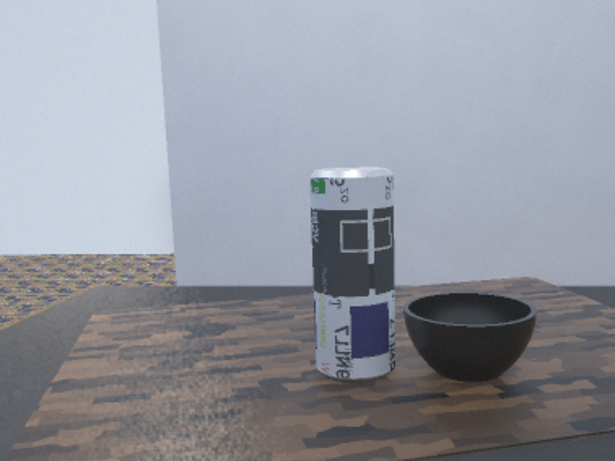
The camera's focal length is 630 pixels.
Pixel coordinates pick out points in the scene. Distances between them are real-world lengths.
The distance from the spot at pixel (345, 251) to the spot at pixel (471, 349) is 94 mm.
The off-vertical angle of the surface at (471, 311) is 15 deg.
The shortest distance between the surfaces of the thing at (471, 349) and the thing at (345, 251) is 6 mm.
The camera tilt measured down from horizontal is 8 deg.
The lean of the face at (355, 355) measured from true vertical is 0 deg.
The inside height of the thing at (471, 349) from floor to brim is 35 mm.
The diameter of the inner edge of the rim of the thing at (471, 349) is 78 mm.
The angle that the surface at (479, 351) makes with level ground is 71 deg.
